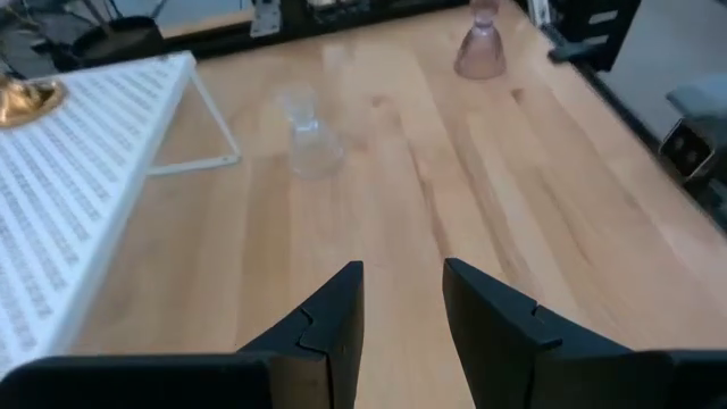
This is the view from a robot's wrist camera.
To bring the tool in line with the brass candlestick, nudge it left.
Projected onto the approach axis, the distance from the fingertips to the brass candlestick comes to 23.3 cm.
